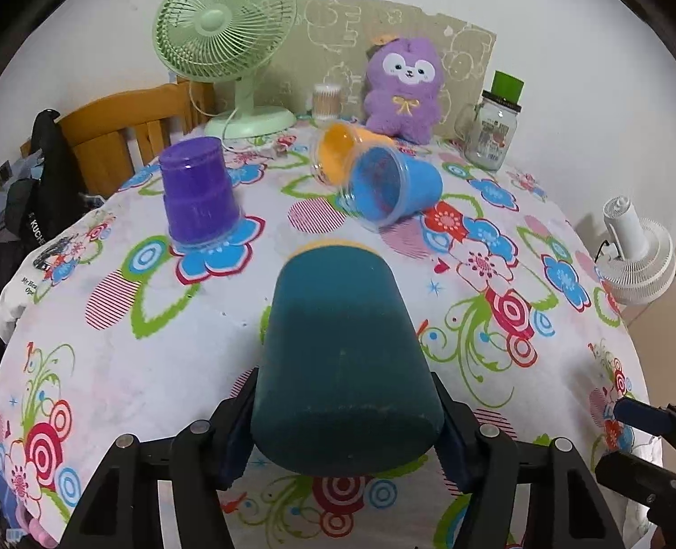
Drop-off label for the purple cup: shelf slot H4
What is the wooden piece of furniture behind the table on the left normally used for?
Sitting on
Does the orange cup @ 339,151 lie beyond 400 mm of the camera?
no
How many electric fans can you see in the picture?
There are two electric fans.
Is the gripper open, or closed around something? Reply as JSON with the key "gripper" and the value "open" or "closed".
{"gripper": "closed"}
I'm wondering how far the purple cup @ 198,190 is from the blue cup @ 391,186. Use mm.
around 178 mm
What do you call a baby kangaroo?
A joey
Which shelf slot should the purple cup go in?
Shelf slot H4
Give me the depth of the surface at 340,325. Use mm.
around 92 mm
